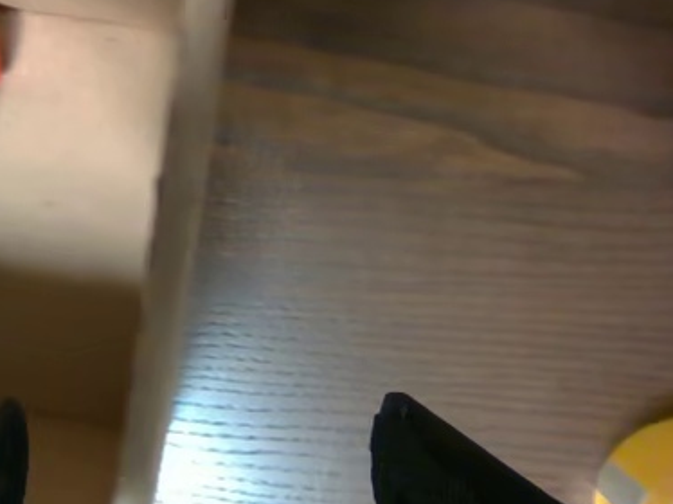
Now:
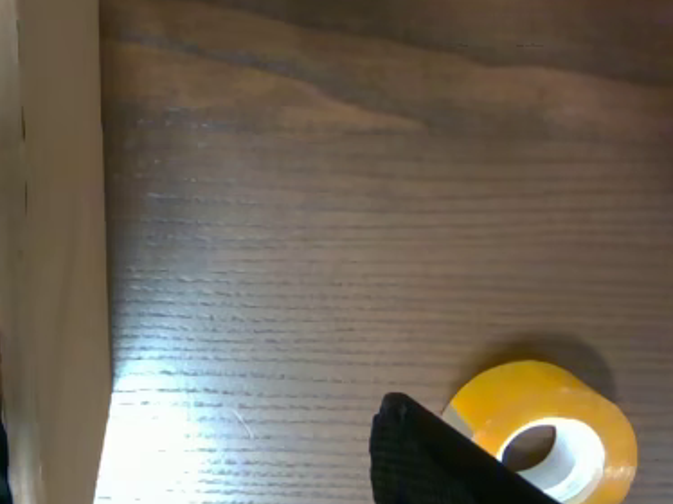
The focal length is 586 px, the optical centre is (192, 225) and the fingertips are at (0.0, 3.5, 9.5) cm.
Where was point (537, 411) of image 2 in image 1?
out of view
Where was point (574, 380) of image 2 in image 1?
out of view
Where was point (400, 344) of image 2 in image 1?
[554, 393]
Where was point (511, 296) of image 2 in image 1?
out of view
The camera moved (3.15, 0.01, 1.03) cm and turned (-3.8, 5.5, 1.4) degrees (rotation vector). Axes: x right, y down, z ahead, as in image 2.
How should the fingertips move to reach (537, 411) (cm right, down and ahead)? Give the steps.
Match in image 1: out of view, so can't triangulate
Estimated depth ≈ 17.5 cm
Right of the camera = (x - centre x) × depth / focal length = (537 - 192) × 17.5 / 586 = 10.3 cm
Down from the camera = (y - centre y) × depth / focal length = (411 - 225) × 17.5 / 586 = 5.6 cm
Offset = (right, down, depth) - fingertips = (10.3, 5.6, 17.5) - (0.0, 3.5, 9.5) = (10.3, 2.1, 8.0) cm
Between the fingers? no
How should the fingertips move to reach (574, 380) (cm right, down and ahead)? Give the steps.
Match in image 1: out of view, so can't triangulate
Estimated depth ≈ 18.3 cm
Right of the camera ≈ 12.1 cm
Down from the camera ≈ 4.9 cm
Offset = (right, down, depth) - fingertips = (12.1, 4.9, 18.3) - (0.0, 3.5, 9.5) = (12.1, 1.4, 8.8) cm
Between the fingers? no
